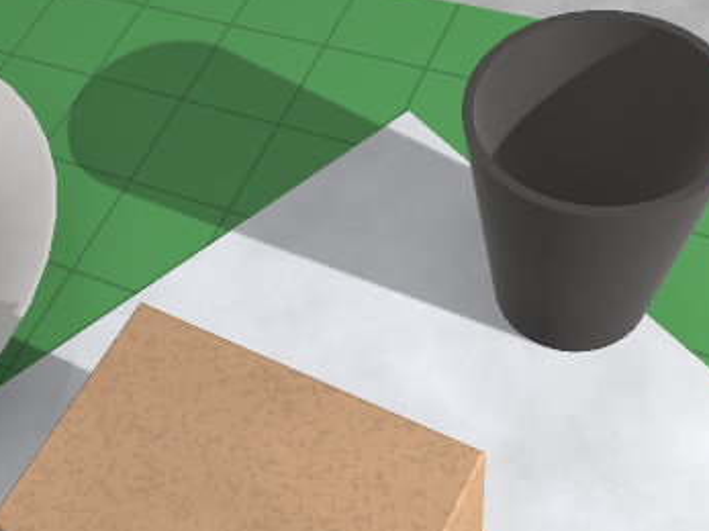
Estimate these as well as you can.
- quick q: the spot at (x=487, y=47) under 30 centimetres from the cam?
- No
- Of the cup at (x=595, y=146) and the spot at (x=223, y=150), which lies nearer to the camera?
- The cup at (x=595, y=146)
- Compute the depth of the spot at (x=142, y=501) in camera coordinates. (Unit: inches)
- 9.2 inches
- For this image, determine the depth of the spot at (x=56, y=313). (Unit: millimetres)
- 364 millimetres
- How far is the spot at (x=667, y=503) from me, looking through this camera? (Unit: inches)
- 12.1 inches
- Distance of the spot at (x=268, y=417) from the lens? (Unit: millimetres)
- 244 millimetres
